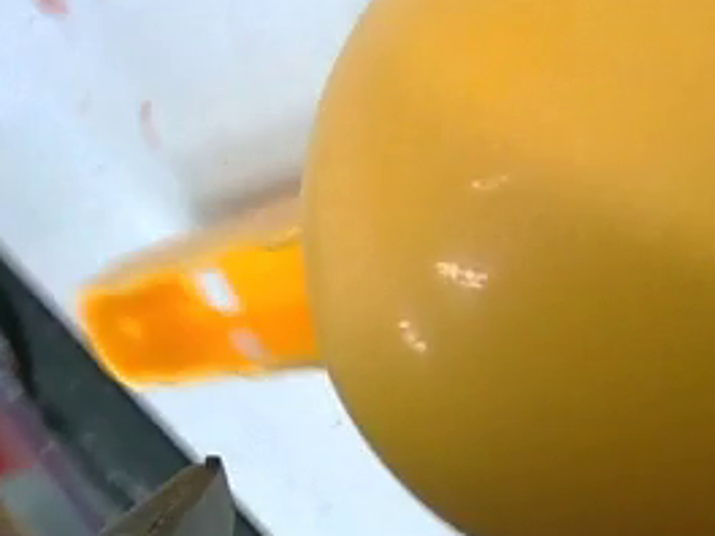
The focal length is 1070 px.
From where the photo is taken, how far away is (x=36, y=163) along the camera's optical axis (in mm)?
297

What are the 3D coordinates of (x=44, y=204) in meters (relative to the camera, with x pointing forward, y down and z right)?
(0.314, -0.018, -0.089)

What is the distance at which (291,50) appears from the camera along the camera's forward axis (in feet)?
0.506

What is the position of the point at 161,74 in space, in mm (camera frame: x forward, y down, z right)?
(198, -34, -35)

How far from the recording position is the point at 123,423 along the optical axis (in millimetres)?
387

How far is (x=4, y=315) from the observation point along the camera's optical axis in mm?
449

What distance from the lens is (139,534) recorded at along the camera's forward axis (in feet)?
0.376

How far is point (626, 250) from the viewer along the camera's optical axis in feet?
0.191

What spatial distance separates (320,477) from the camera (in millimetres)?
245

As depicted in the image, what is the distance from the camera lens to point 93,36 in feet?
0.704

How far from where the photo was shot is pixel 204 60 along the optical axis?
18.0 centimetres

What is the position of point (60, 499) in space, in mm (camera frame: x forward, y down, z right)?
(605, 131, -166)
